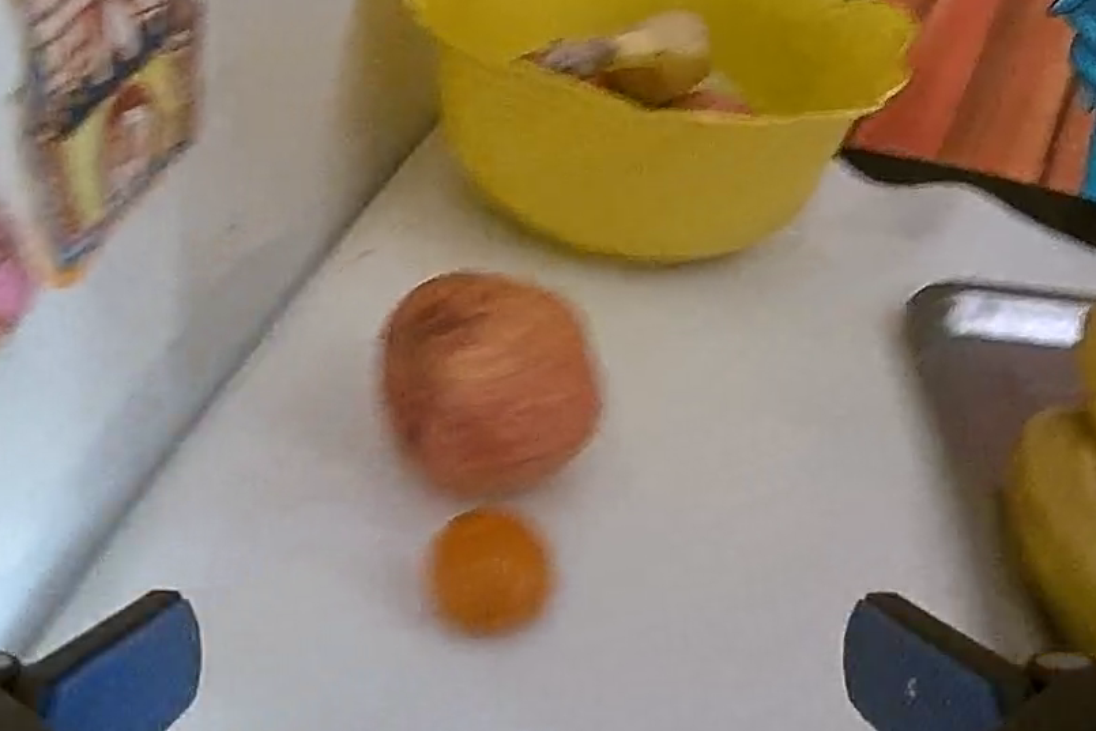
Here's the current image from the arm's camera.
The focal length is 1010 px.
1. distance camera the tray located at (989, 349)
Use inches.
Its depth is about 15.4 inches.
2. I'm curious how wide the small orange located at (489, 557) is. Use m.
Looks like 0.031 meters.
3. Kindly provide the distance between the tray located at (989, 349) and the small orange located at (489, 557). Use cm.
I'd say 25.3 centimeters.
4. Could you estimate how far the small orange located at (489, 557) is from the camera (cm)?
About 25.0 centimeters from the camera.
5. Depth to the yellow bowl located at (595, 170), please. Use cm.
It's 35.5 centimeters away.
